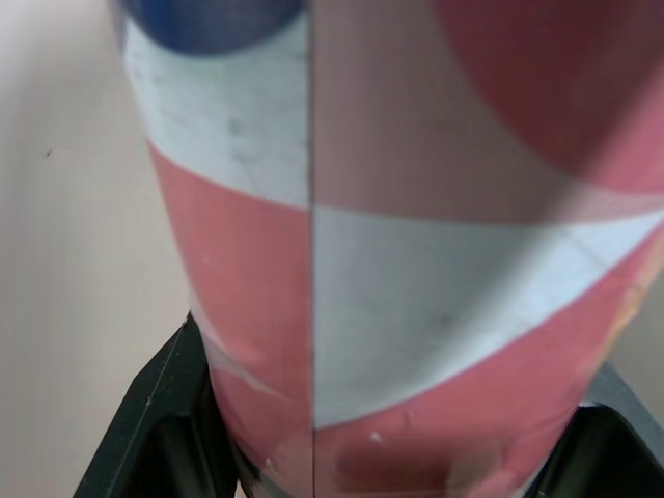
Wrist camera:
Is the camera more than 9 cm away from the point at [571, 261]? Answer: No.
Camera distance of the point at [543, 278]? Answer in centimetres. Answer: Roughly 5.0 cm.
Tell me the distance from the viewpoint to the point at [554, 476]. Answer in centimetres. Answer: Roughly 6.7 cm.
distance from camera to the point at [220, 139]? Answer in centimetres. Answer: Roughly 4.7 cm.
